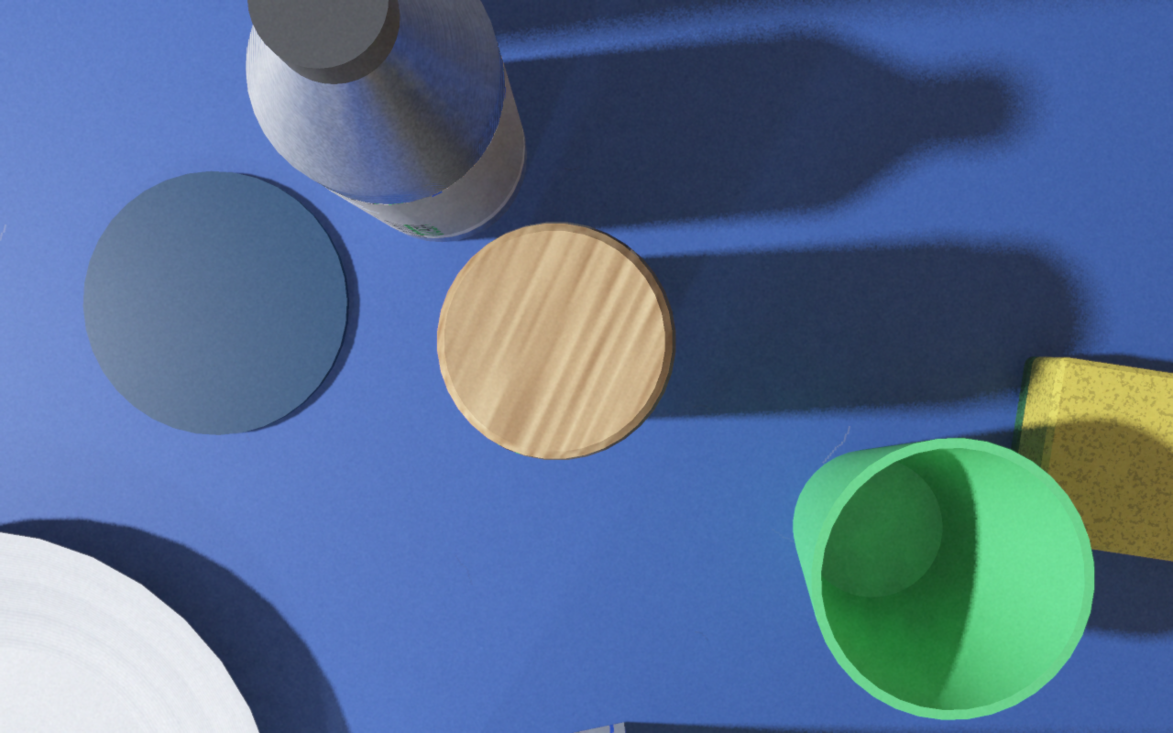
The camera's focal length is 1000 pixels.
Let me know the depth of the cup at (945, 574).
Answer: 14.9 inches
Depth to point (221, 428), please.
Answer: 15.3 inches
Could you estimate how far the jar at (556, 341) is from the camera?
Answer: 9.6 inches
Is the gap between the camera and the bottle at (391, 107) smaller than 6.9 inches? Write 1 for yes and 0 for no.
Answer: 0
Does the coaster at (215, 302) sit beyond the 6 inches mark from the camera? Write 1 for yes and 0 for no.
Answer: 1
Point (3, 620) closer than 10 inches to the lens? Write 1 for yes and 0 for no.
Answer: 0
